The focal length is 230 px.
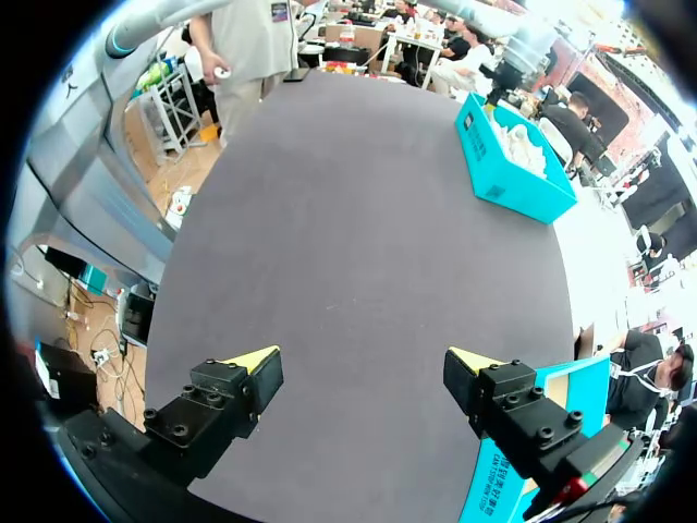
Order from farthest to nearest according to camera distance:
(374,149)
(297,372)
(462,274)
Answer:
(374,149)
(462,274)
(297,372)

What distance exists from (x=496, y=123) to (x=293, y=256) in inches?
26.03

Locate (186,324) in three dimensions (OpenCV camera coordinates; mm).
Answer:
(-308, 97, 300)

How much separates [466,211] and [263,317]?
1.531 feet

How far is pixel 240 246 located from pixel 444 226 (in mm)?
400

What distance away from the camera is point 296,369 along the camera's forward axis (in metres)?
0.312

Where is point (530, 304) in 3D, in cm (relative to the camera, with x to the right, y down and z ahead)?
(37.8, 8.3, 41.7)

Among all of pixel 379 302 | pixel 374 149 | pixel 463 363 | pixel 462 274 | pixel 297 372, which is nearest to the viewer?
pixel 463 363

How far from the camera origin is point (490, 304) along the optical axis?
400 mm

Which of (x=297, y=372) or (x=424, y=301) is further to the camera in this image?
(x=424, y=301)

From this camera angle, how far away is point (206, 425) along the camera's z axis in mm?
42

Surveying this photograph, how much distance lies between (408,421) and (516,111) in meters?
4.789

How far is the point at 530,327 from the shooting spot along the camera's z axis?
1.302ft

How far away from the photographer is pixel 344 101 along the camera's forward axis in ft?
1.903

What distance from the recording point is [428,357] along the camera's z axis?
348 millimetres

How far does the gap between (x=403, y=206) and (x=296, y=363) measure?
0.352 meters

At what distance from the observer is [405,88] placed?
2.259 feet

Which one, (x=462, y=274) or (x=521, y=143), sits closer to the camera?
(x=462, y=274)

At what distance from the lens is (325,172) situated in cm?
45.4

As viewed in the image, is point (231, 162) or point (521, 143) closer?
point (231, 162)

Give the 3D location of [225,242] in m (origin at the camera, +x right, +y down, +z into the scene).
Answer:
(-0.255, -0.047, 0.366)

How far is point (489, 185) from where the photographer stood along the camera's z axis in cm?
45.5

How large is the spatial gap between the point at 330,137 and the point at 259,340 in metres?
0.479
